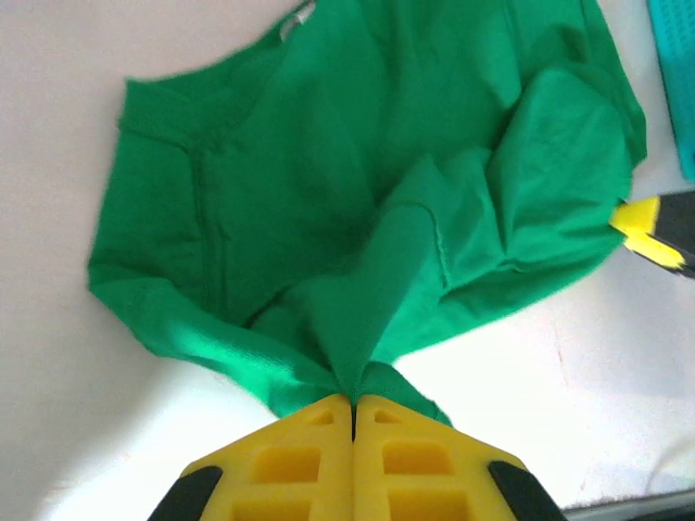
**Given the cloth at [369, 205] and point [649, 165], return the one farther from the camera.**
point [649, 165]

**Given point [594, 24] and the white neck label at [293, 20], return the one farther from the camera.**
point [594, 24]

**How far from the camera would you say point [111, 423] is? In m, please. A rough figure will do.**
0.20m

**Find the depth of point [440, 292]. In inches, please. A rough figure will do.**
11in

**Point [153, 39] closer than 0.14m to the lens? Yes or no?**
no

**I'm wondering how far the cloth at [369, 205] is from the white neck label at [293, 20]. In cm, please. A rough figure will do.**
13cm

